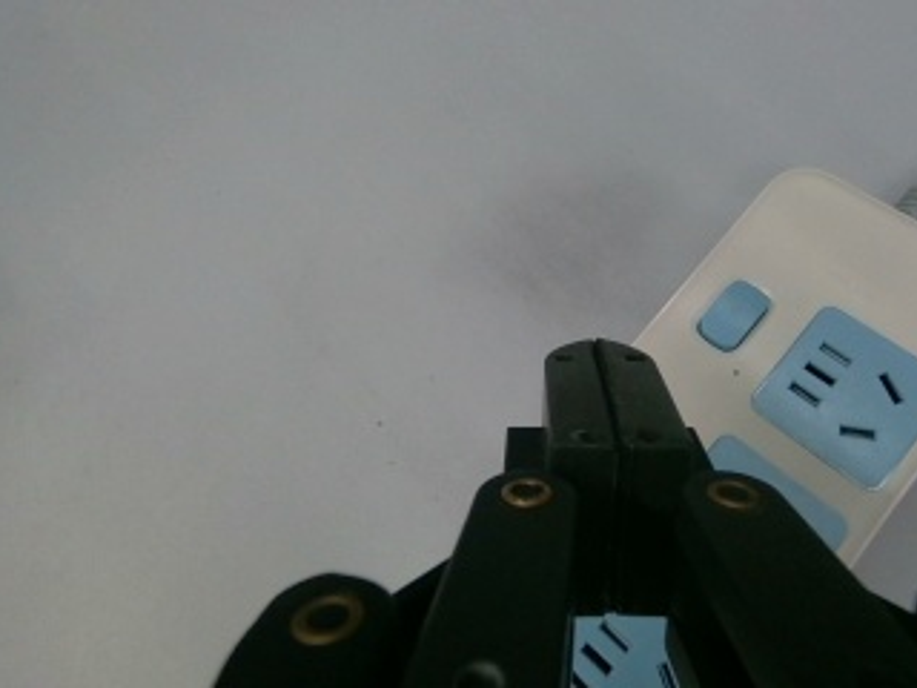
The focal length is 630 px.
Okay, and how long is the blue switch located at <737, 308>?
about 1.8 centimetres
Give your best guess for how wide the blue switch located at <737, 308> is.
about 1.1 centimetres
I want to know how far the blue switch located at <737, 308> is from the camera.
about 15.7 centimetres
